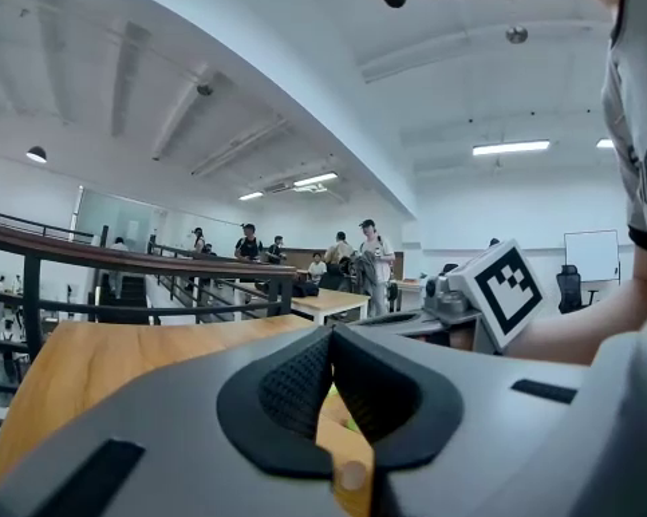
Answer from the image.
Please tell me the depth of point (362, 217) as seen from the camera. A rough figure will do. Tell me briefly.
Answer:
The camera sees point (362, 217) at a depth of 4.8 m.
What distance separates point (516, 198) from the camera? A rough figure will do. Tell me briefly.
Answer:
The distance from the camera to point (516, 198) is 2.8 m.
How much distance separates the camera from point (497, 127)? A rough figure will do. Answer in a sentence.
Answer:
As far as I can tell, point (497, 127) is 2.2 m from the camera.
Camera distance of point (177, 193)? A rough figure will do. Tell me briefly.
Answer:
The z-distance from the camera to point (177, 193) is 4.8 m.
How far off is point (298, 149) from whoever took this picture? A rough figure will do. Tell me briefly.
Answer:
Point (298, 149) is at a depth of 3.7 m.
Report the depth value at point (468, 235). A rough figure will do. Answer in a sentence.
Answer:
In this image, the depth of point (468, 235) is roughly 3.4 m.
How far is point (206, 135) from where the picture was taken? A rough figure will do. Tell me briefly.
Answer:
Point (206, 135) is at a depth of 3.4 m.
